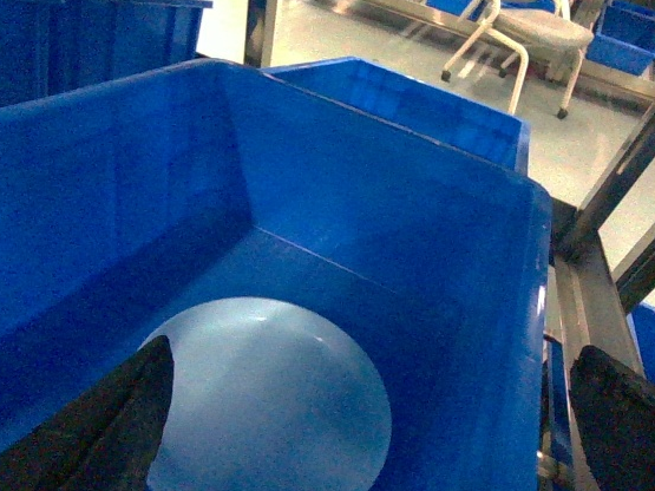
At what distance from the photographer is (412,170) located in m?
0.424

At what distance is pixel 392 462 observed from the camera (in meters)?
0.338

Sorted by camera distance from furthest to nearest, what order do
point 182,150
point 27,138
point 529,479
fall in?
point 182,150 > point 27,138 > point 529,479

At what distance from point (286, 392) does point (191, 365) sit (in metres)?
0.075

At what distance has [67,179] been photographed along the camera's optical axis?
0.330 m

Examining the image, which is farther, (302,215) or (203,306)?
(302,215)

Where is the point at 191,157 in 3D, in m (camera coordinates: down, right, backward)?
(-0.086, -0.134, -0.466)

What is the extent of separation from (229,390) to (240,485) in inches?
2.87

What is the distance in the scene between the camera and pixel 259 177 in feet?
1.614

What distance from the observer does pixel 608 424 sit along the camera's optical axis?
87mm

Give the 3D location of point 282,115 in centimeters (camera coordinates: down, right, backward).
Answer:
(-12.2, -4.2, -44.4)

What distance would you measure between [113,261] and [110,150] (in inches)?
4.39

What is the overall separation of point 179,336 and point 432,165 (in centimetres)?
25.5

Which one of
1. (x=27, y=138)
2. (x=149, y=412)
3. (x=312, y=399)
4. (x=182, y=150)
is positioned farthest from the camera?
(x=182, y=150)

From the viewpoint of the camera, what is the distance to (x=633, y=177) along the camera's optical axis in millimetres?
737

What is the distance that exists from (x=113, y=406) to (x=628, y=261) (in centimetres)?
88.3

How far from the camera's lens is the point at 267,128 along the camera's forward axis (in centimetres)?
45.8

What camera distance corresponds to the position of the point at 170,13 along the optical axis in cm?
84.4

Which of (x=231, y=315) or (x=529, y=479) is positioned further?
(x=231, y=315)

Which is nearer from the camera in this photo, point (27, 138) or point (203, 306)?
point (27, 138)

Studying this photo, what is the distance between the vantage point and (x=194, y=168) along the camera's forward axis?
479mm

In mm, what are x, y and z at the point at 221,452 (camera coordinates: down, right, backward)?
(138, -71, -314)

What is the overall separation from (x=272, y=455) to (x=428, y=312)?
0.735 feet
